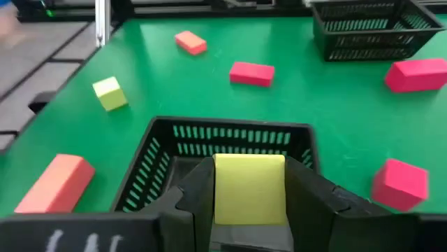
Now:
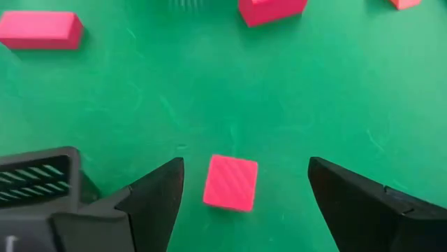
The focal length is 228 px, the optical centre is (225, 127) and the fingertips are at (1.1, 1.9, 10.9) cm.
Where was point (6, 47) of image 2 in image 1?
[229, 80]
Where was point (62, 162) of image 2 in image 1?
[297, 134]
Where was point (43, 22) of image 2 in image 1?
[257, 69]
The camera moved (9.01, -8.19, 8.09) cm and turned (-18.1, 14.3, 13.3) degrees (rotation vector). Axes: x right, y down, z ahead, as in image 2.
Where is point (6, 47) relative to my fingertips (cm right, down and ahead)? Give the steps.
Same point in image 1: (229, 80)
Lens distortion: small
Without the rotation = (229, 80) rotated by (18.1, -14.3, -13.3) degrees = (145, 1)
Parallax in x = 145 - 6 = 139 px
Pixels from centre = 145 - 225 = -80 px
Depth = (focal length × move right - pixels from centre × move ahead) / parallax = (228 × 9.01 - (-80) × 8.09) / 139 = (2054.28 - (-647.2)) / 139 = 2701.48 / 139 = 19.4 cm
Right of the camera ≈ -18.8 cm
Down from the camera ≈ -6.9 cm
From the fingertips = (right, down, depth) - fingertips = (-18.8, -6.9, 19.4) - (1.1, 1.9, 10.9) = (-19.9, -8.8, 8.5) cm
Is that point where the fingertips would close? no
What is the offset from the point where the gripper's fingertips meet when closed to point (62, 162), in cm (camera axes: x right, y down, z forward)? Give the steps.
Same point in image 1: (297, 134)
Lens distortion: small
Without the rotation = (297, 134) rotated by (18.1, -14.3, -13.3) degrees = (231, 51)
Parallax in x = 231 - 62 = 169 px
Pixels from centre = 231 - 225 = 6 px
Depth = (focal length × move right - pixels from centre × move ahead) / parallax = (228 × 9.01 - 6 × 8.09) / 169 = (2054.28 - 48.54) / 169 = 2005.74 / 169 = 11.9 cm
Right of the camera = (x - centre x) × depth / focal length = (62 - 225) × 11.9 / 228 = -8.5 cm
Down from the camera = (y - centre y) × depth / focal length = (162 - 127) × 11.9 / 228 = 1.8 cm
From the fingertips = (right, down, depth) - fingertips = (-8.5, 1.8, 11.9) - (1.1, 1.9, 10.9) = (-9.6, -0.1, 1.0) cm
Is that point where the fingertips would close? no
